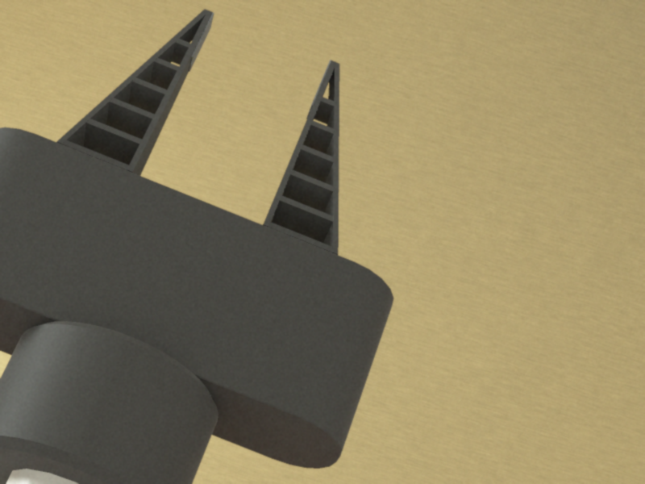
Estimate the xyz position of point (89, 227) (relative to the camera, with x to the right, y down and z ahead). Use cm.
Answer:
(-8.0, -0.5, 47.1)

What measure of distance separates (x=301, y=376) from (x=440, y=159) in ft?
4.167

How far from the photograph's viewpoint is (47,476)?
17.07 inches

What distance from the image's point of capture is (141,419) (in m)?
0.433

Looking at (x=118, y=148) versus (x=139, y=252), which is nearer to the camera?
(x=139, y=252)

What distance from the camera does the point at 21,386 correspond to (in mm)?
438

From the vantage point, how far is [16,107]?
170.1 cm

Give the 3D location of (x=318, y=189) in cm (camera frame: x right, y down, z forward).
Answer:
(-0.1, -2.0, 51.6)

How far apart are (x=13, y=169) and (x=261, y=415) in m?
0.121

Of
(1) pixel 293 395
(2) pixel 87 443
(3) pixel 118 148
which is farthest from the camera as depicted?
(3) pixel 118 148

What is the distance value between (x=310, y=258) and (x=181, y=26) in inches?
51.73

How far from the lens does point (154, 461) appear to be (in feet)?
1.421

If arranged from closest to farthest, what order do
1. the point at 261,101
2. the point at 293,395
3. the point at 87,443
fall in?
the point at 87,443 → the point at 293,395 → the point at 261,101

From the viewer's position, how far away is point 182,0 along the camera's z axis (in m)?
1.768

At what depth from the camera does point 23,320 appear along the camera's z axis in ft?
1.518

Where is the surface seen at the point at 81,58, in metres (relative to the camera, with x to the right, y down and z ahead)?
(-0.304, -0.232, 1.730)

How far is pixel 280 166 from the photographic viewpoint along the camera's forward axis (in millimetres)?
1697

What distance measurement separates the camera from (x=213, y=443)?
1.573 metres

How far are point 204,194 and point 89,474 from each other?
4.148 feet

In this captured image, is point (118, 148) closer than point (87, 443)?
No

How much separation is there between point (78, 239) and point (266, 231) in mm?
66

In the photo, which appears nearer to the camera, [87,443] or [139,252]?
[87,443]

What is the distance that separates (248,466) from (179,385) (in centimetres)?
114.2
